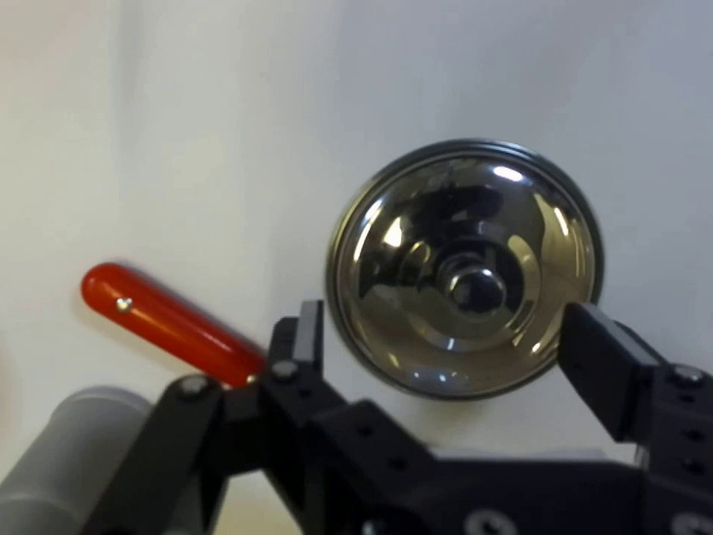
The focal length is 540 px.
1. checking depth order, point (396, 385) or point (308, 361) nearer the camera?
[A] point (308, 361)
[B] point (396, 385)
[A] point (308, 361)
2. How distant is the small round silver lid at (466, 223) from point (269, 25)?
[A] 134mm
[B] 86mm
[B] 86mm
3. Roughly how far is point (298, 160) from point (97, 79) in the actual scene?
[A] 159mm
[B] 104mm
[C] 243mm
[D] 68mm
[D] 68mm
